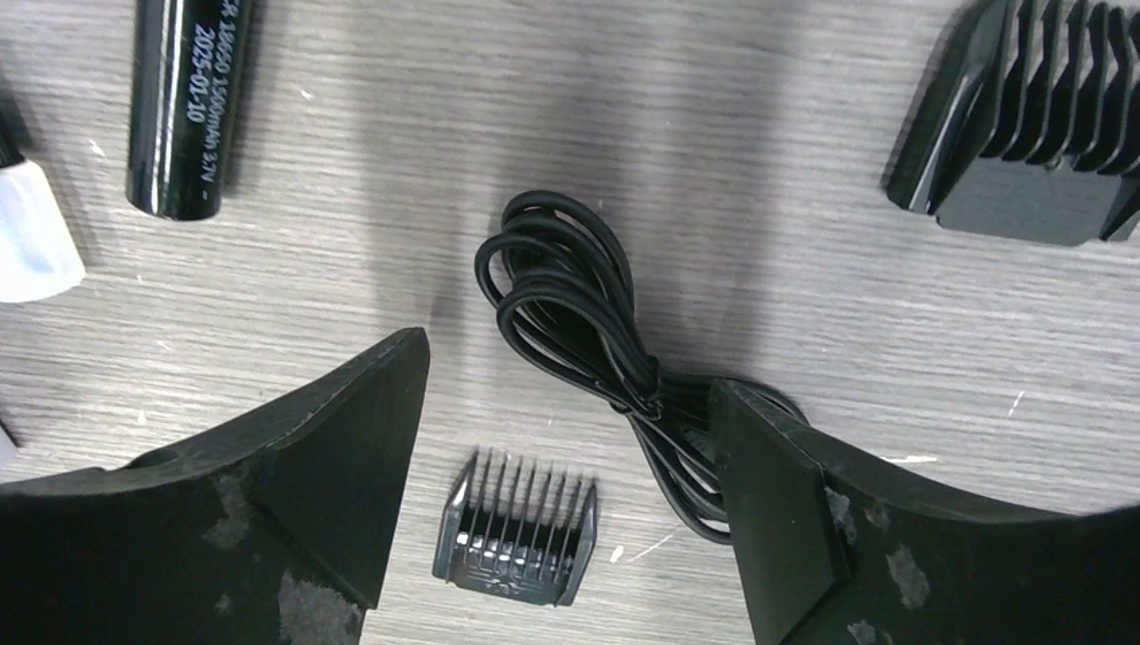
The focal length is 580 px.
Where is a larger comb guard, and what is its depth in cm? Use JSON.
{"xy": [1035, 128], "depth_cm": 10.9}
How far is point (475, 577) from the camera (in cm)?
19.3
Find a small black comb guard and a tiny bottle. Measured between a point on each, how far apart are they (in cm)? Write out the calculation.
Small black comb guard: at (515, 544), depth ≈ 18.8 cm
Tiny bottle: at (27, 229), depth ≈ 13.5 cm
Gap in the image plane ≈ 14.4 cm
Depth gap = 18.8 - 13.5 = 5.3 cm
Straight-line distance = sqrt(gap in the image plane^2 + depth gap^2) = sqrt(14.4^2 + 5.3^2) = 15.3 cm
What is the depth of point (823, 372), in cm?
15.5
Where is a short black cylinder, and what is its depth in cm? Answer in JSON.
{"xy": [188, 101], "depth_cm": 11.6}
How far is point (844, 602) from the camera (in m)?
0.077
